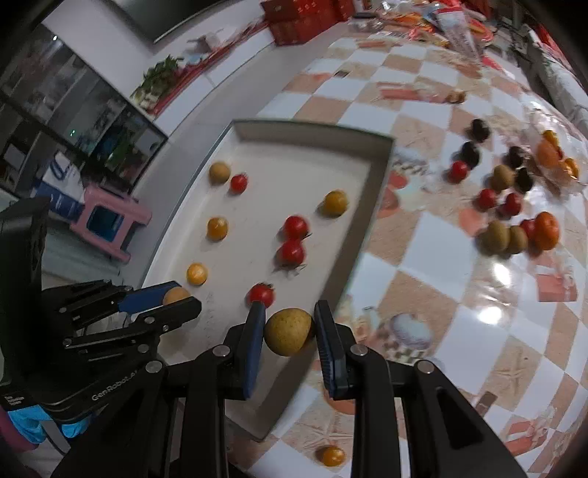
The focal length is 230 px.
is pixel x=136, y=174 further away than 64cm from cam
Yes.
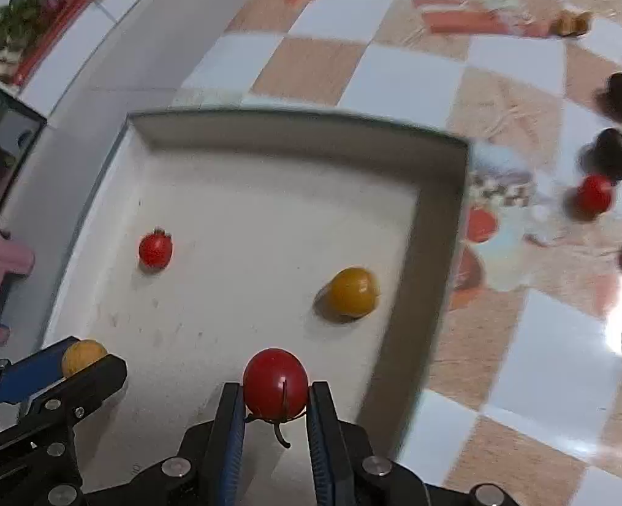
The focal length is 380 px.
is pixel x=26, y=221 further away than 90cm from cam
Yes.
